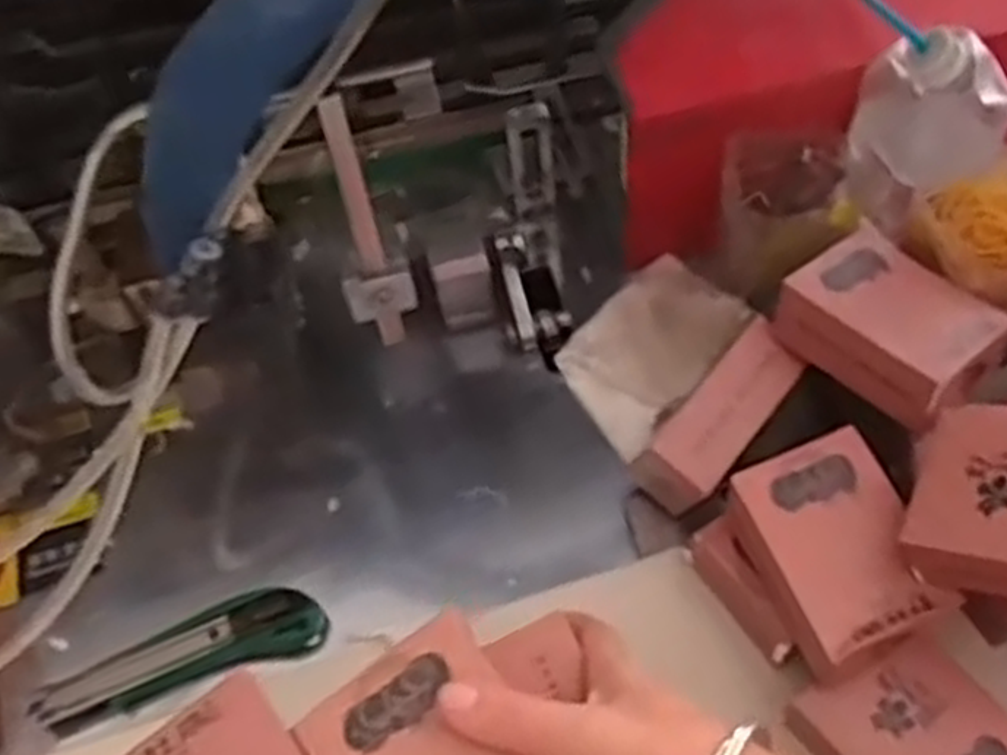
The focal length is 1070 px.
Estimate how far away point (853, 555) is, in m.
0.524
